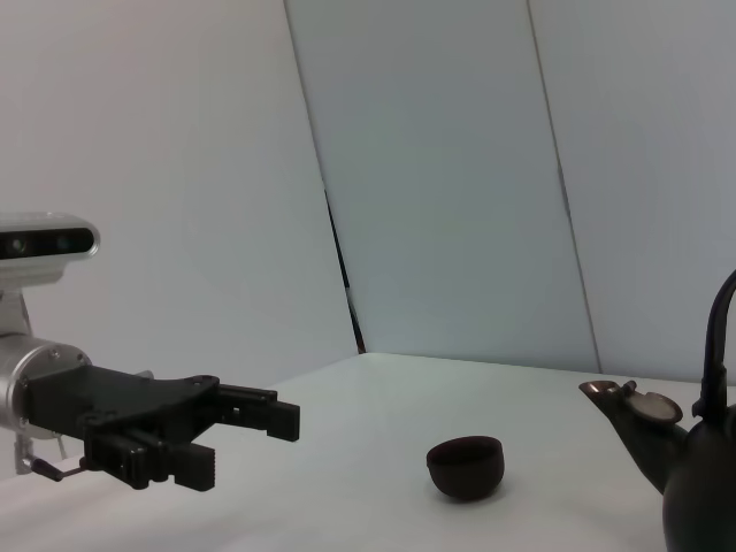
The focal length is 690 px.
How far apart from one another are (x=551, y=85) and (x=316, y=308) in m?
0.46

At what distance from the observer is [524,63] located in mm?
668

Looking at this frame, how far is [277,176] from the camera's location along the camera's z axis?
94.2 centimetres

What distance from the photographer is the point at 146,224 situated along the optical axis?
83.5cm

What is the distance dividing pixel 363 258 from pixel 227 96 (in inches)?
10.94

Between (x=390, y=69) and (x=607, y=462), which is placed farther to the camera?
(x=390, y=69)

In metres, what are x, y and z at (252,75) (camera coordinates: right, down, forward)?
(-0.162, -0.267, 0.922)

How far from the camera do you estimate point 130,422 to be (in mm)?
348

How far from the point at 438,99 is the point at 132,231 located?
387 mm

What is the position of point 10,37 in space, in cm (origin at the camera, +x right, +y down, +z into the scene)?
(-39.1, -25.8, 75.2)

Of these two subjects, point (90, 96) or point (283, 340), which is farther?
point (283, 340)

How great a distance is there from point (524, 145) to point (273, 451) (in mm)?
384

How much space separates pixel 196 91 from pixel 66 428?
1.964 feet

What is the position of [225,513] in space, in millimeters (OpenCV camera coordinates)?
(-113, 178, 531)

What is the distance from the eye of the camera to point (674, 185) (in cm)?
58.1

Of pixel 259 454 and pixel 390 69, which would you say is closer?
pixel 259 454

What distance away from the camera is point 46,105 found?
772 mm

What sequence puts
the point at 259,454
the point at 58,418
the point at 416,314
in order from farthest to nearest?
1. the point at 416,314
2. the point at 259,454
3. the point at 58,418

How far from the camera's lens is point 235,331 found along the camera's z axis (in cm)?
90.1

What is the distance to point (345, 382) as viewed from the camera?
0.86 m

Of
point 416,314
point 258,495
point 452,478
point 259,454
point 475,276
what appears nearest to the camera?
point 452,478

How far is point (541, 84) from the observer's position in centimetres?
66.0

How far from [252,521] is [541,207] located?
0.40 meters
